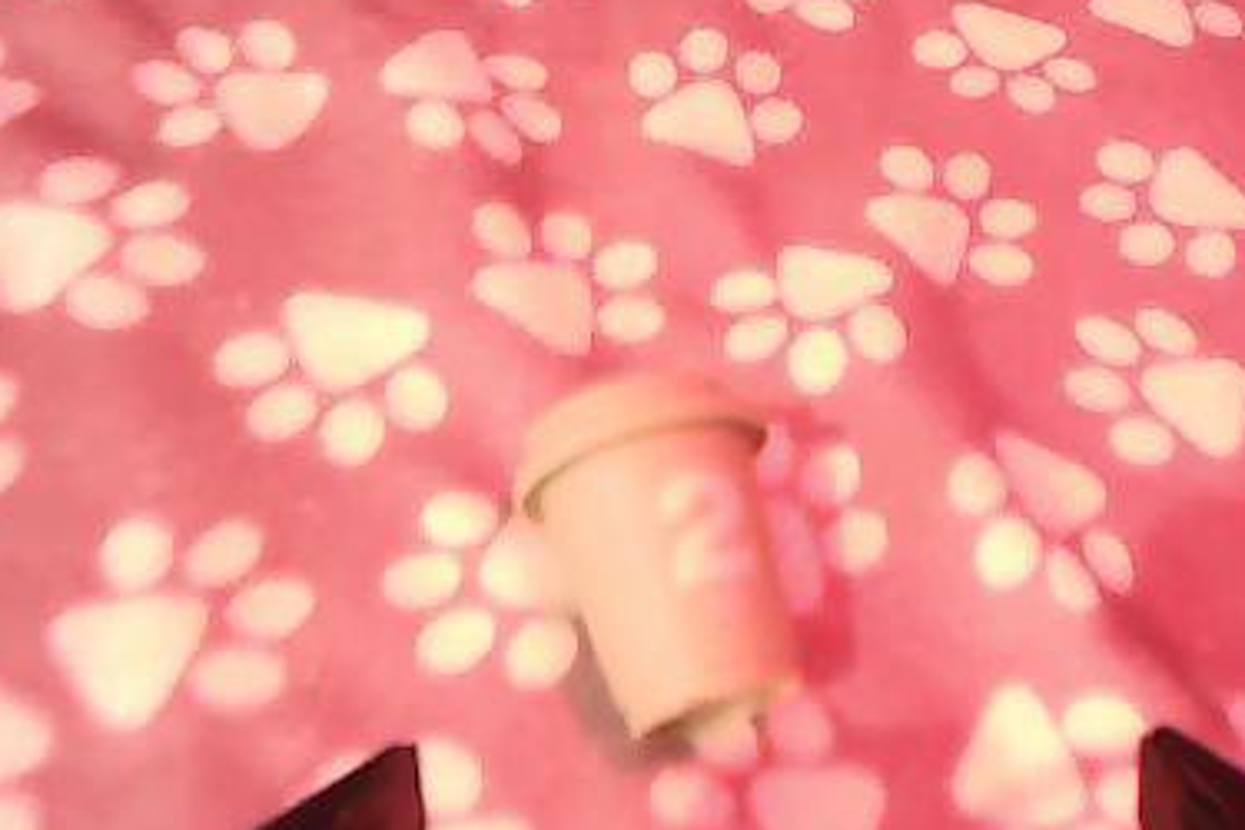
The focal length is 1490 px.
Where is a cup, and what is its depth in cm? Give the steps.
Location: (642, 489)
Endpoints: (628, 381), (679, 726)
Size in pixels = sqrt((679 - 628)^2 + (726 - 381)^2) = 349 px
Actual size: about 4.5 cm
Distance = focal length * actual size / size in pixels = 1490 * 4.5 / 349 = 19.2 cm
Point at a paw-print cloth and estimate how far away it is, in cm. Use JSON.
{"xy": [1163, 87], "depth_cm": 29.6}
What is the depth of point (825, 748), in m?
0.208
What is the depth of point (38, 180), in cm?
24.2
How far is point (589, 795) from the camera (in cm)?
20.0
